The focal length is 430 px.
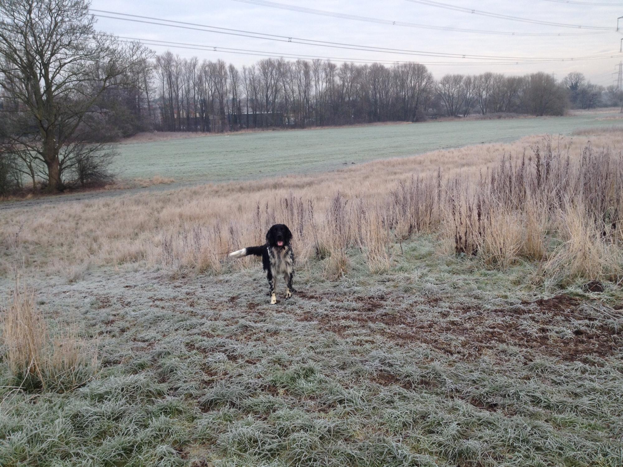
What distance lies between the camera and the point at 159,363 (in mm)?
3598

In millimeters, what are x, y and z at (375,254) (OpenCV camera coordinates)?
(900, 291, 6086)

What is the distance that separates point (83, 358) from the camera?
347 cm

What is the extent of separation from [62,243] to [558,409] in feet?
41.3

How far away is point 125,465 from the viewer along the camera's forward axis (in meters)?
2.47

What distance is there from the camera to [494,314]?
4215mm

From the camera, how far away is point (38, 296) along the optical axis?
19.8 ft

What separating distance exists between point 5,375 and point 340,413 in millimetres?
2625

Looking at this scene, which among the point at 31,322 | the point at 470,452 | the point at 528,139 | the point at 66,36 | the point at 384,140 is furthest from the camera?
the point at 384,140

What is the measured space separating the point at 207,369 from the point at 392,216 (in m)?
5.30

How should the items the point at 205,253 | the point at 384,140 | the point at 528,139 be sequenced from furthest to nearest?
the point at 384,140
the point at 528,139
the point at 205,253

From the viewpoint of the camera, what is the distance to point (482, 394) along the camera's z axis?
292cm

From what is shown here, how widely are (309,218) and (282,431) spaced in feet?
18.2

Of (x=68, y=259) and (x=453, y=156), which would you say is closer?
(x=68, y=259)

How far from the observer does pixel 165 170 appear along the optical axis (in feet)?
106

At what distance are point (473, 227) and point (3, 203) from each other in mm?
22883

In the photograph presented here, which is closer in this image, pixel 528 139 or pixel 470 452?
pixel 470 452

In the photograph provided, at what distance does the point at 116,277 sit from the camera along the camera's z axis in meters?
7.30

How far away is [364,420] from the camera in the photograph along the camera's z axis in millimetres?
2723

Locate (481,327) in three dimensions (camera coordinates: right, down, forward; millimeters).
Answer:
(1558, 862, 3963)

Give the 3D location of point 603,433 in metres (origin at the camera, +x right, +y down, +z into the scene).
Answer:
(1.68, 1.15, 2.48)

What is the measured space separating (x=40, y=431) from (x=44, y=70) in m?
24.0
